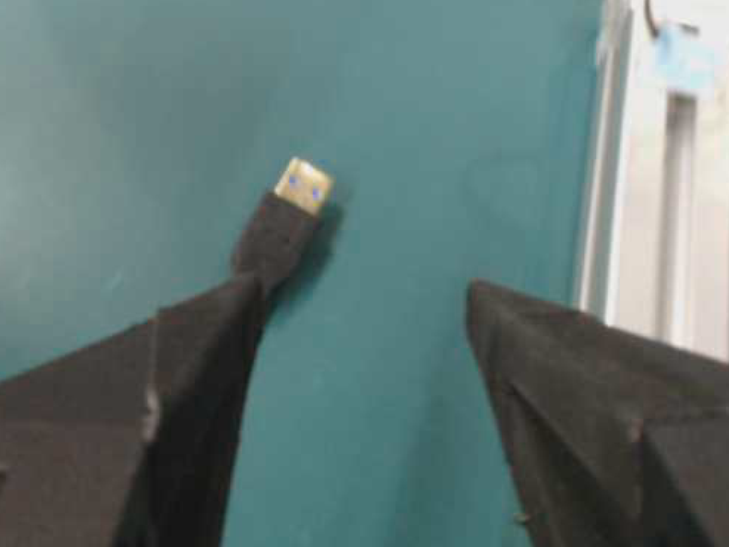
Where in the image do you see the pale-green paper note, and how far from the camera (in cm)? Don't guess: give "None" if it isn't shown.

None

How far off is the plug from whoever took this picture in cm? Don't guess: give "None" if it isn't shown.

24.2

